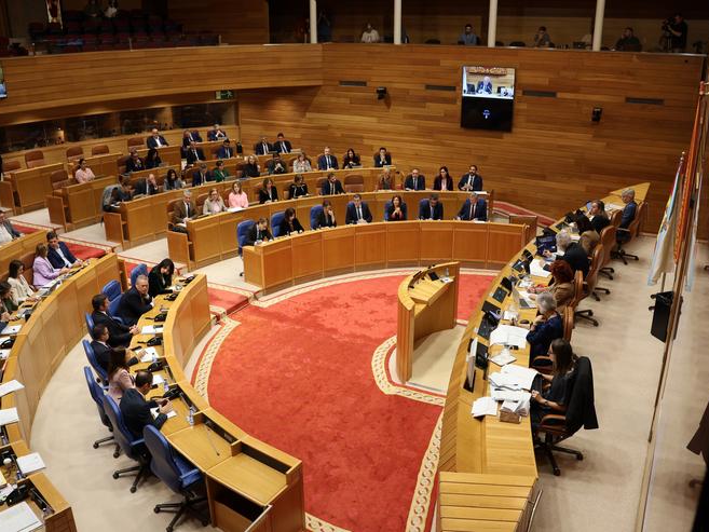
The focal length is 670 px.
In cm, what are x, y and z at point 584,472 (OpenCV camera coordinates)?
(198, 178, 570)

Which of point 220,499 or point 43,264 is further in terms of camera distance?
point 43,264

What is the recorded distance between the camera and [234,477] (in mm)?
5347

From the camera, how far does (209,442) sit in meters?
5.79

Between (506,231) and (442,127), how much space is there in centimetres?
533

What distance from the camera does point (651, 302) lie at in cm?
916

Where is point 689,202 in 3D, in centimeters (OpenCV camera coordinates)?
(288, -55, 568)

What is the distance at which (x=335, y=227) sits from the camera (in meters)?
11.7

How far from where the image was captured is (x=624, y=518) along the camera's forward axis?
513cm

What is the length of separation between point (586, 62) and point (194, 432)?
1184cm

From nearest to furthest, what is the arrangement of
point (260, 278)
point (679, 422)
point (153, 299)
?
point (679, 422), point (153, 299), point (260, 278)

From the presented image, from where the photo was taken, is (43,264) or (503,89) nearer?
(43,264)

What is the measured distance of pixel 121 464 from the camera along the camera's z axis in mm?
6508

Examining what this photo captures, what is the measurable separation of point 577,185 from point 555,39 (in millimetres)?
4195

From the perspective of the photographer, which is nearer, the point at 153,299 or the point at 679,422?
the point at 679,422

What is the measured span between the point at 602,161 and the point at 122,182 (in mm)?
10094

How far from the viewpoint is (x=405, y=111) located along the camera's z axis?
16795 millimetres

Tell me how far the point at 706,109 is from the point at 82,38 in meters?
13.5

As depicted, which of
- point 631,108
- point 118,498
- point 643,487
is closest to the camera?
point 643,487

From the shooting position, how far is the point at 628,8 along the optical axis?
50.8ft

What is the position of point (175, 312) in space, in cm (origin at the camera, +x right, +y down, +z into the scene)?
(-221, 57, 824)

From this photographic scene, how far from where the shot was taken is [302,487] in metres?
5.54

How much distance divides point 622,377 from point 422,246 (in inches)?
210
